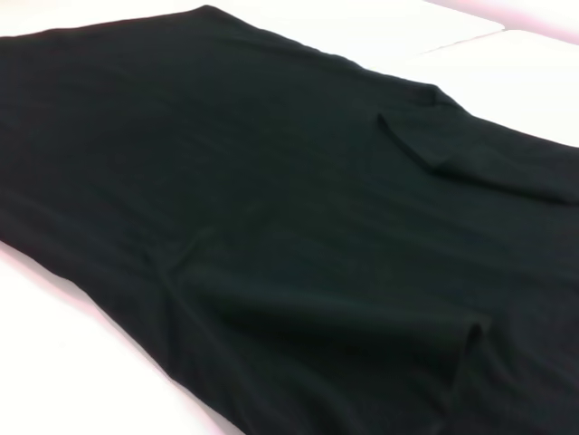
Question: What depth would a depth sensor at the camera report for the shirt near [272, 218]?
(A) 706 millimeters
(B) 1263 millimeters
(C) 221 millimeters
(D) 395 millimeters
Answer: (D) 395 millimeters

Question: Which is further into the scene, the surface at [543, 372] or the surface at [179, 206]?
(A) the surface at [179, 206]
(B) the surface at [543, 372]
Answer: (A) the surface at [179, 206]

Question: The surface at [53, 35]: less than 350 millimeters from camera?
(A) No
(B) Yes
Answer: (A) No

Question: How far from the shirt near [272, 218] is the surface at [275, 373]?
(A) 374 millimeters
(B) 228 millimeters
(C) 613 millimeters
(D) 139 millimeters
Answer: (D) 139 millimeters

